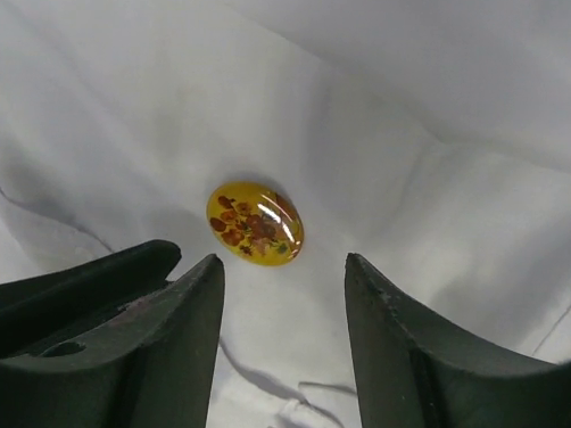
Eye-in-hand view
distance between point 120,172 and point 216,268 (cm):
11
measured depth of the brooch @ 255,222 (cm):
18
the brooch @ 255,222–point 327,376 distance (cm):
9
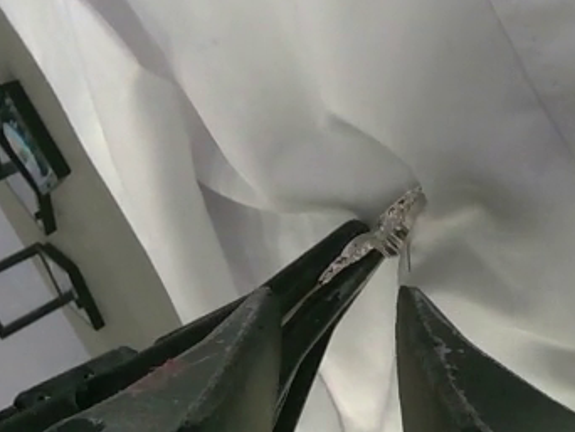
distance between point 76,315 and the brooch @ 385,237 (cm):
60
measured depth of the brooch @ 385,237 (cm):
17
point 443,173–point 493,252 distance (cm):
2
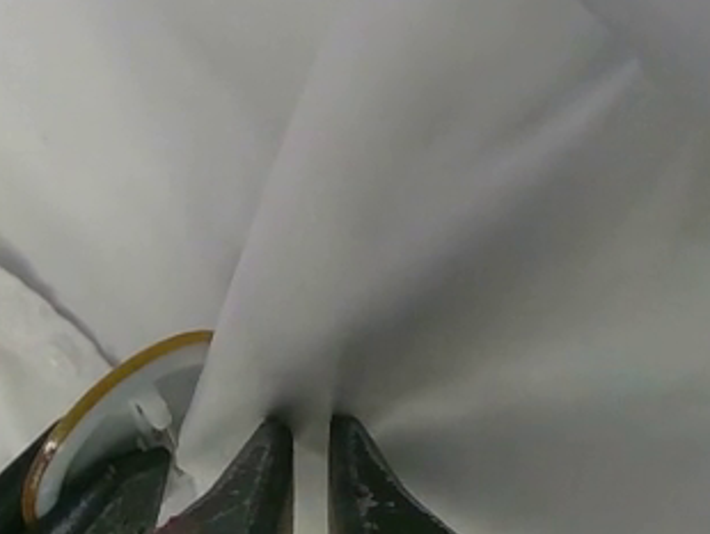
distance between point 90,8 and the brooch @ 85,425 (cm):
9
measured depth of point 90,8 (cm):
18
point 163,111–the garment @ 516,159 distance (cm):
7
